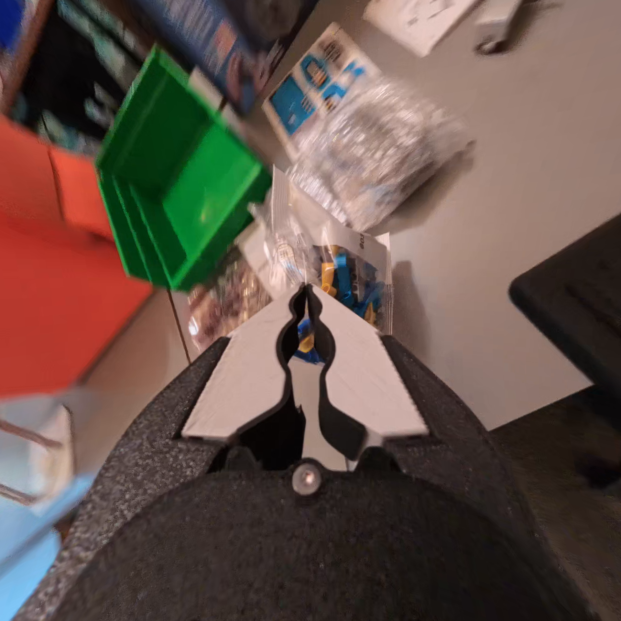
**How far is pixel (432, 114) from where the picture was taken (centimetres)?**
It's 21.5 cm away.

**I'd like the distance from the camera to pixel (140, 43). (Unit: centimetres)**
It's about 134.4 cm away.

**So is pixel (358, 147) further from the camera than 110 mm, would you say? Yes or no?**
yes

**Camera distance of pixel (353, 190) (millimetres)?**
The camera is 248 mm from pixel (353, 190).

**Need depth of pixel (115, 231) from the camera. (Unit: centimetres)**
That's 36.2 cm.

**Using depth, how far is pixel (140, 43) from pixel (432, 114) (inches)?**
Best guess: 75.8 in.

